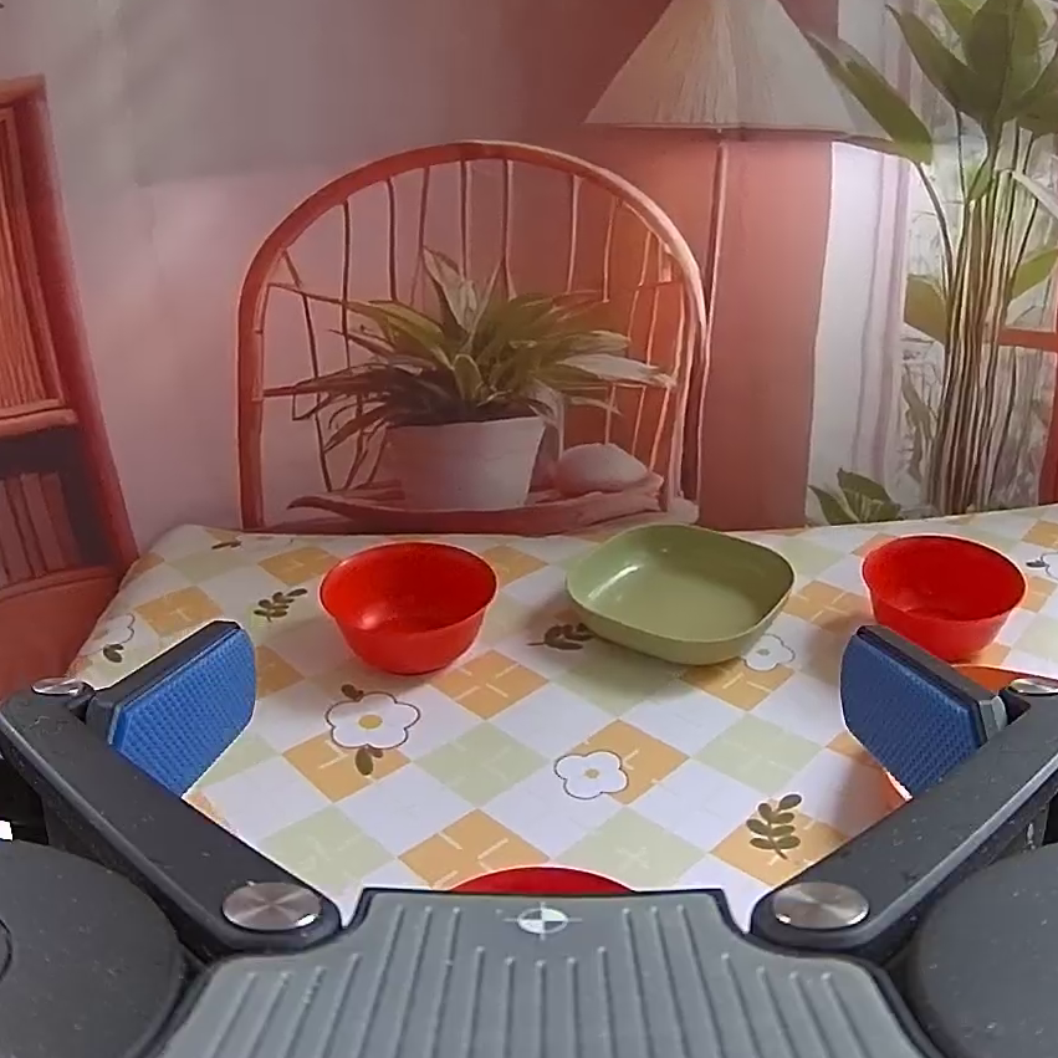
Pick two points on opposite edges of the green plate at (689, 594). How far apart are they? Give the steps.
Real size ≈ 14.9 cm
Edge pixels: (577, 561), (772, 619)
Apparent size = √((772 - 577)² + (619 - 561)²) = 203 px
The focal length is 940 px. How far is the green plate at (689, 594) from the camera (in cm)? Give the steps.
Depth = focal length × real size / apparent size = 940 × 14.9 / 203 = 69.0 cm
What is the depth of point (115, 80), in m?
0.640
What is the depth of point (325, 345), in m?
0.775
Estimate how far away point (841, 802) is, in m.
0.469
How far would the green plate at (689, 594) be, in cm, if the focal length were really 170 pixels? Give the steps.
Depth = focal length × real size / apparent size = 170 × 14.9 / 203 = 12.5 cm
